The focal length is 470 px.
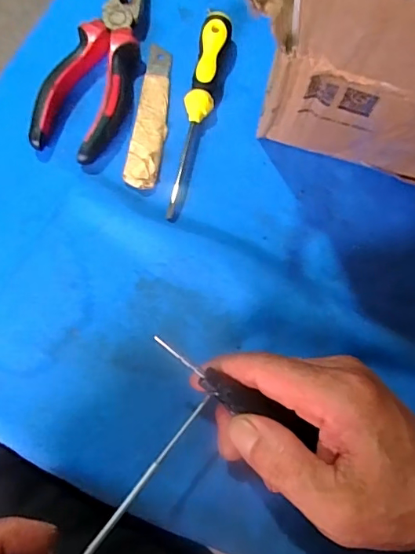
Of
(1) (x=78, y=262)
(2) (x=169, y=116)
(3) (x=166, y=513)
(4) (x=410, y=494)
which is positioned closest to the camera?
(4) (x=410, y=494)

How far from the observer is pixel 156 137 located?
0.332 meters

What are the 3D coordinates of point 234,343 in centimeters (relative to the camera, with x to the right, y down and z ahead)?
(1.7, 4.2, 29.8)

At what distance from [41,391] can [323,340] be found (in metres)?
0.175

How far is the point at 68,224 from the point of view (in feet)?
1.031

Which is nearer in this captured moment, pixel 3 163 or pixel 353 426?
pixel 353 426

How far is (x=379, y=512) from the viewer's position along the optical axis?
209 millimetres

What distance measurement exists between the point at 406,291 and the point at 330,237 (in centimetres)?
6.1

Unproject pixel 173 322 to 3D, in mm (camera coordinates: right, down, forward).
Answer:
(-22, 29, 301)

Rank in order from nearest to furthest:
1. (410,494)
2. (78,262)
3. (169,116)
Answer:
1. (410,494)
2. (78,262)
3. (169,116)

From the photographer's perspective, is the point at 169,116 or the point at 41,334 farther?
the point at 169,116

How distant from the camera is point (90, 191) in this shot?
1.043ft

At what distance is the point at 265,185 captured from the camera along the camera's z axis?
331mm

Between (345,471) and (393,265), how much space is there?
0.500 ft

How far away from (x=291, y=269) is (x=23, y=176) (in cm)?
19.3

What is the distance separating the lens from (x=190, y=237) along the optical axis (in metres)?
0.310

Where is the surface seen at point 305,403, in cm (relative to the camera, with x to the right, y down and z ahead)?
(4.7, 6.1, 22.7)

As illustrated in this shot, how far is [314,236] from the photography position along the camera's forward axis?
320mm

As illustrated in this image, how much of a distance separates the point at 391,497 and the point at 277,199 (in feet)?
0.639

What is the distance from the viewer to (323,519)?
0.212 metres

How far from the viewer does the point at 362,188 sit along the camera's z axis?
33.2 cm

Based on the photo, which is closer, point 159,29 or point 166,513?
point 166,513

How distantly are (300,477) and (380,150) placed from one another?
0.208m
